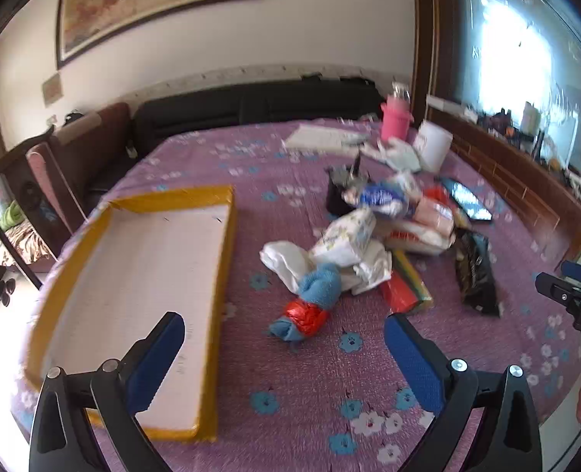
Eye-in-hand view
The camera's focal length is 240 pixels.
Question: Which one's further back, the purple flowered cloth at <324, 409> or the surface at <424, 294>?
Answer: surface at <424, 294>

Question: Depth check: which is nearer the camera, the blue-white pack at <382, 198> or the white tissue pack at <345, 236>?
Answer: white tissue pack

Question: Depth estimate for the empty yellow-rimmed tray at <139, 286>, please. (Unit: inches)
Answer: 9.3

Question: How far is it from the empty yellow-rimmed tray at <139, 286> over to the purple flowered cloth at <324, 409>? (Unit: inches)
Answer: 9.4

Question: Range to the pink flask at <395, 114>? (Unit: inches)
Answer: 21.5

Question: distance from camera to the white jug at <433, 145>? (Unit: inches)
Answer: 16.9

